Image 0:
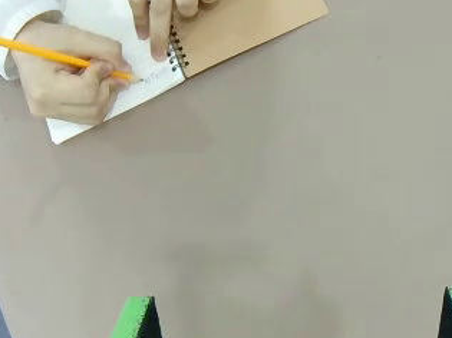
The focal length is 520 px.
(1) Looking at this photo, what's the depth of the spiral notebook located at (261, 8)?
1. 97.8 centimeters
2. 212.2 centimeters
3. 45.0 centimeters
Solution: 3
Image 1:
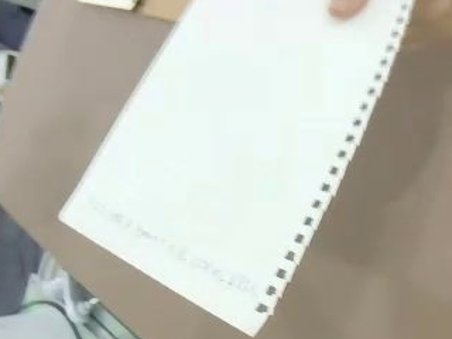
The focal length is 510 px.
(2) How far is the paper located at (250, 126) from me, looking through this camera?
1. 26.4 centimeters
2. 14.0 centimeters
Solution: 1
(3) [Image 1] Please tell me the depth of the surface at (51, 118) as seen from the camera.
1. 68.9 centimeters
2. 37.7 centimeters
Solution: 1
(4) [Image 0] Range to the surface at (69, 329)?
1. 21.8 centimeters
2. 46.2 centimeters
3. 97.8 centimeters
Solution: 2
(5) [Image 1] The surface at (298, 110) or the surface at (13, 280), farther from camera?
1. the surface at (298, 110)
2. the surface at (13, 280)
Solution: 2
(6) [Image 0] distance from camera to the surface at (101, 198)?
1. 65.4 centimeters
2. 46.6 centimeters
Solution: 2
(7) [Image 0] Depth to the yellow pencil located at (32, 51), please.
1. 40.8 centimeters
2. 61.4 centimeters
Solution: 1
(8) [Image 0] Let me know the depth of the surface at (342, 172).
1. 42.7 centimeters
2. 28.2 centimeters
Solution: 1
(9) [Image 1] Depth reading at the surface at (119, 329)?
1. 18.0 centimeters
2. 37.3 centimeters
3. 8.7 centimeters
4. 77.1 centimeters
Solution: 4
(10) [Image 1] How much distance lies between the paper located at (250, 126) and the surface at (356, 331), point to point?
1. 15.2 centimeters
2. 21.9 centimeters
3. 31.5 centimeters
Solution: 2
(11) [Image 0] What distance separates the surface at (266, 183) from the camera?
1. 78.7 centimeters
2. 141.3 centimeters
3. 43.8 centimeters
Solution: 3
